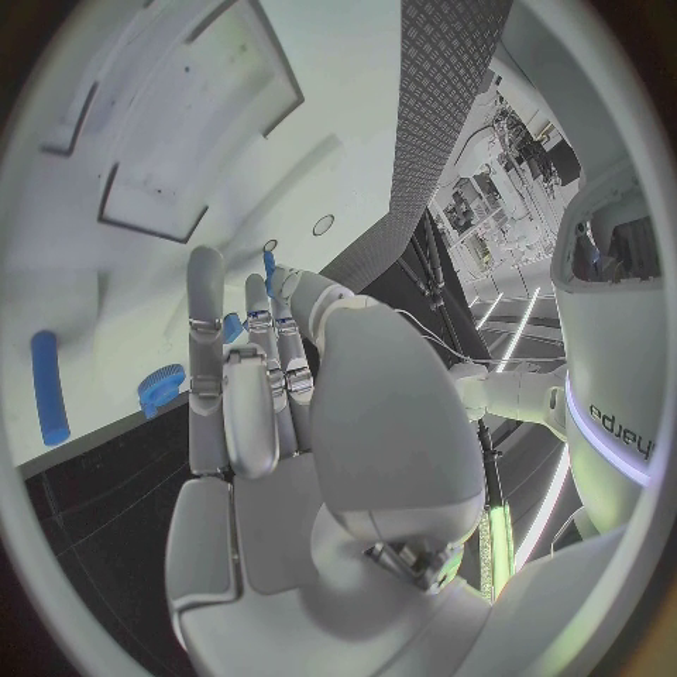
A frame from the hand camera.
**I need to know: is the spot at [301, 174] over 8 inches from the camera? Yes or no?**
No

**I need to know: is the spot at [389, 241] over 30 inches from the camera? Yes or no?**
No

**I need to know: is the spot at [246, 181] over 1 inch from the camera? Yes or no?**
Yes

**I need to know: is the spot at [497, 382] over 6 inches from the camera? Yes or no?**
Yes

